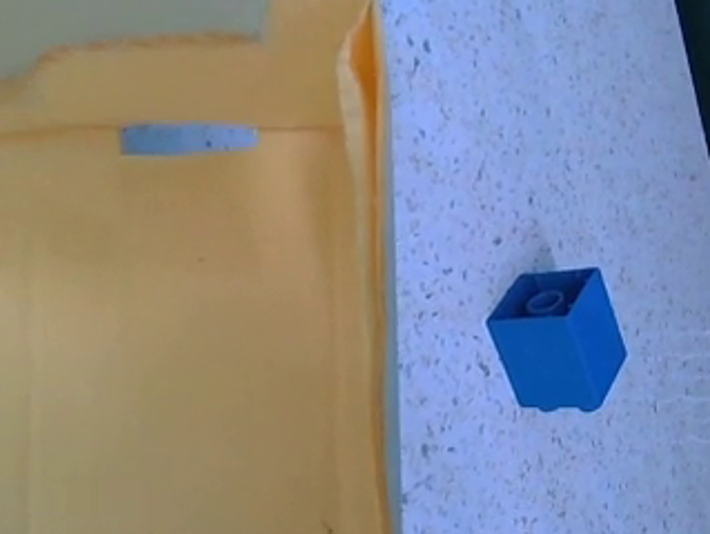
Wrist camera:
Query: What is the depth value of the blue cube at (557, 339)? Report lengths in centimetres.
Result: 28.9 centimetres or so.
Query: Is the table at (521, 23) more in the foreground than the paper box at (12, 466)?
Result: no
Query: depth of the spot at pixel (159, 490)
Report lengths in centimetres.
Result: 13.6 centimetres or so.
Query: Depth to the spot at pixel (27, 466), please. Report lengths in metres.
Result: Roughly 0.142 metres.
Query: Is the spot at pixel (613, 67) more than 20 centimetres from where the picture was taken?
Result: yes
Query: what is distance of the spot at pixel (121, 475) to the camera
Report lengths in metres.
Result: The spot at pixel (121, 475) sits about 0.139 metres away.
